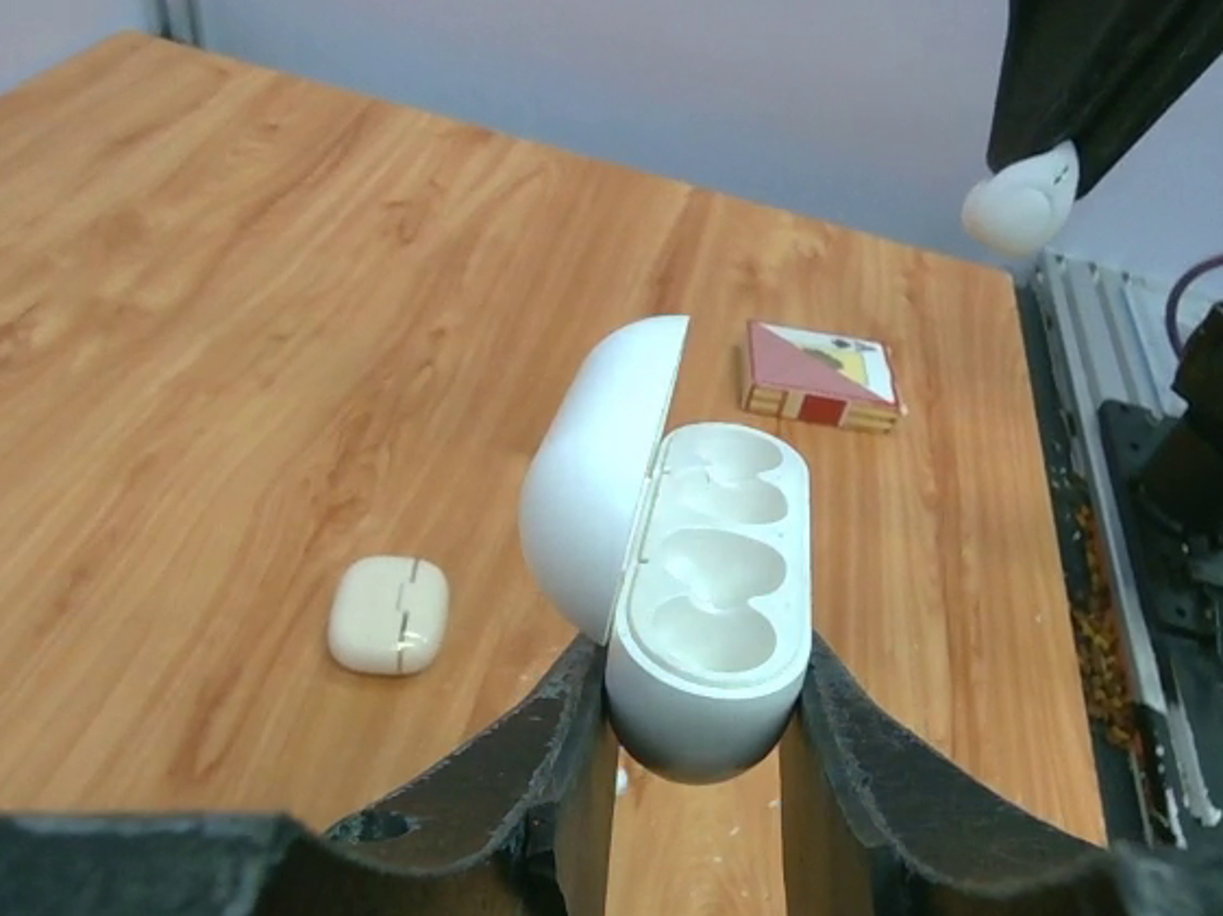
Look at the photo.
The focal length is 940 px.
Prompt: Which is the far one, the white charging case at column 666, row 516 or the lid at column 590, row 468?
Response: My answer is the white charging case.

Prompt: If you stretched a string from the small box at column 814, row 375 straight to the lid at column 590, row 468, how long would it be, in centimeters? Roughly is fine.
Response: About 46cm.

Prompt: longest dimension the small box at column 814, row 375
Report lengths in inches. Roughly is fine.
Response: That's around 4in.

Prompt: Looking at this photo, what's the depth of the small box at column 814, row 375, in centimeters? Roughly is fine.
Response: That's 55cm.

